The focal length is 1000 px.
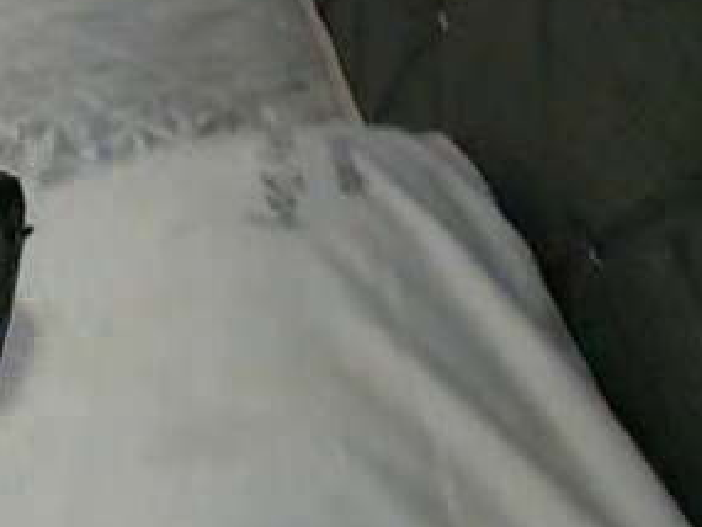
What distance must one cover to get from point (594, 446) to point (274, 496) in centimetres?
13.2

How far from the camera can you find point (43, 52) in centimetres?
98.5

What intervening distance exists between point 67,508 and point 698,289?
0.351m

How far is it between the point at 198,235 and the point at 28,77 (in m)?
0.514

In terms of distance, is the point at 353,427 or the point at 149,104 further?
the point at 149,104

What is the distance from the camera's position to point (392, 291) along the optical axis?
482 millimetres

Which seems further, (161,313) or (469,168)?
(469,168)

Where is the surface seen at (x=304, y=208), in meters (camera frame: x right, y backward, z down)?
(-0.025, -0.536, -0.030)

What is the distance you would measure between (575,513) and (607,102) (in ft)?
0.657

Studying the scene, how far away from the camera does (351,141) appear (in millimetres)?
615

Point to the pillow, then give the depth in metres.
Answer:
[272, 459], 0.400 metres

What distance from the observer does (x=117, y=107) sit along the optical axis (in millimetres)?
918

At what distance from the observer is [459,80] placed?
0.686 meters

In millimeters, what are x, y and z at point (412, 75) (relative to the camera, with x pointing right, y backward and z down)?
(48, -786, -149)

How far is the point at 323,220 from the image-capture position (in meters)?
0.526

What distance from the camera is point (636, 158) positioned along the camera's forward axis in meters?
0.467

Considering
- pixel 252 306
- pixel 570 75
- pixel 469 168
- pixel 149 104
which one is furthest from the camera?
pixel 149 104

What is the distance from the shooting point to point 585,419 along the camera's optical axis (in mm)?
435
